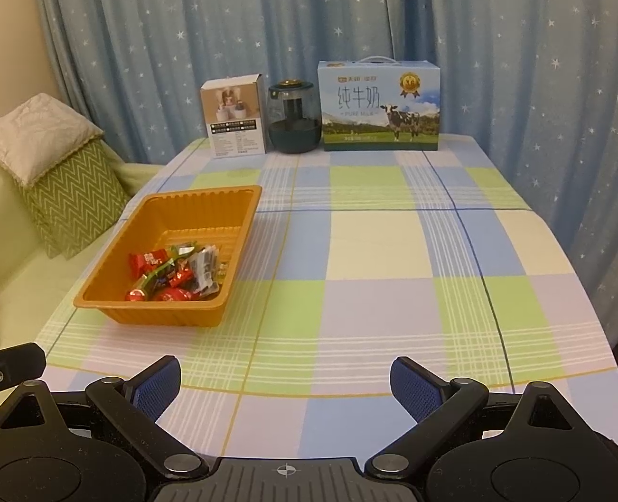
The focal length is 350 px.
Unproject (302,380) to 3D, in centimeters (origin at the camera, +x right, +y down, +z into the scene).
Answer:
(-0.6, 13.5, 35.4)

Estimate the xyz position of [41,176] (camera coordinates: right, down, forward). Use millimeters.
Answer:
(-966, -295, 1009)

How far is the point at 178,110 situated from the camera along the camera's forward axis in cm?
130.1

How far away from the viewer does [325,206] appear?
0.622 meters

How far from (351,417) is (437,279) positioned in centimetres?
23.0

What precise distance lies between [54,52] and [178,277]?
5.292 feet

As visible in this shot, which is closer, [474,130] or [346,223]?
[346,223]

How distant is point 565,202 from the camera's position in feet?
2.969

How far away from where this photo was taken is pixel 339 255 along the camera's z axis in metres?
0.515

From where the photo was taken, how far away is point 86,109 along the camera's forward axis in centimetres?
134.4

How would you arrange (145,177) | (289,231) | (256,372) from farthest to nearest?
(145,177), (289,231), (256,372)

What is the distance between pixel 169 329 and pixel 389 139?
0.634 meters

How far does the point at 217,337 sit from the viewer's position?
40.8cm

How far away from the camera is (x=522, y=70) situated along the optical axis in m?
0.738

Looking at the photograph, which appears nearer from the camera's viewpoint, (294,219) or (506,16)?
(294,219)

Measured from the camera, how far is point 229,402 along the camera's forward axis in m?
0.336

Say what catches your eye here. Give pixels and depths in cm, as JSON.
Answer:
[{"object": "table", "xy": [382, 251], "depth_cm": 51.4}]

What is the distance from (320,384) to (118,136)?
157.1cm
